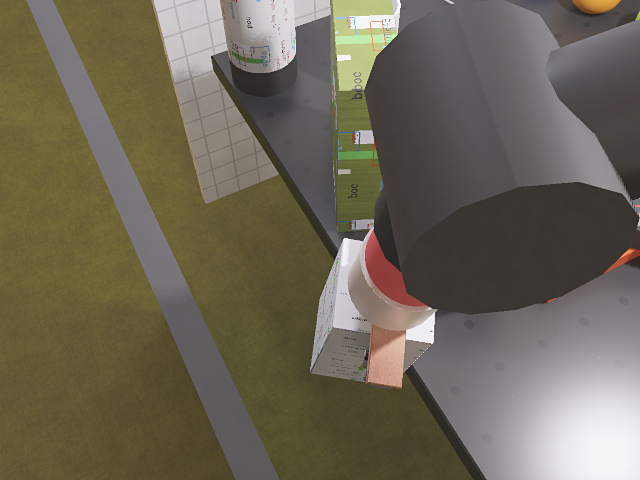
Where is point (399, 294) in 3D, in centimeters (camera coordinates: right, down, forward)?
(4.5, 3.1, 37.6)

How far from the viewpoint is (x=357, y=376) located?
0.55 metres

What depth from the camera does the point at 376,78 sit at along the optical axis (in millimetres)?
295

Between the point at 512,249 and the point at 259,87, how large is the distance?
65.1cm

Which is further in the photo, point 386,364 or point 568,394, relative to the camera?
point 568,394

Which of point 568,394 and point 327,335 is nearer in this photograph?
point 327,335

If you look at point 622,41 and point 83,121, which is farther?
point 83,121

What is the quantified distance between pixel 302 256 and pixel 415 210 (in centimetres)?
121.9

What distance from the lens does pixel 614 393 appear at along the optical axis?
24.93 inches

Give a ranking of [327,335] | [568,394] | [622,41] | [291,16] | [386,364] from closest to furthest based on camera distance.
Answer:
1. [622,41]
2. [386,364]
3. [327,335]
4. [568,394]
5. [291,16]

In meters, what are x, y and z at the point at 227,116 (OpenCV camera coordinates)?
(-0.191, -0.255, 1.370)

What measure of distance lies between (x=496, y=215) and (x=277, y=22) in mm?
611

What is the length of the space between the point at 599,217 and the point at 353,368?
0.32 meters

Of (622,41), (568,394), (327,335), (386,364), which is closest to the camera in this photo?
(622,41)

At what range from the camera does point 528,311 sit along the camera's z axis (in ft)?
2.25

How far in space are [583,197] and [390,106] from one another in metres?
0.09

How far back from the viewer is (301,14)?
126.3 cm

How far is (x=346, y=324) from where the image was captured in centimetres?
45.0

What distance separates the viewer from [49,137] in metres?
1.68

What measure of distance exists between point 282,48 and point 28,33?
1.39 metres

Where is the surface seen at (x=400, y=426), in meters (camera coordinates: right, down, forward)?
(0.151, 0.349, 1.244)

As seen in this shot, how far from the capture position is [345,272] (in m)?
0.47

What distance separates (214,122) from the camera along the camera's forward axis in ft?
4.48
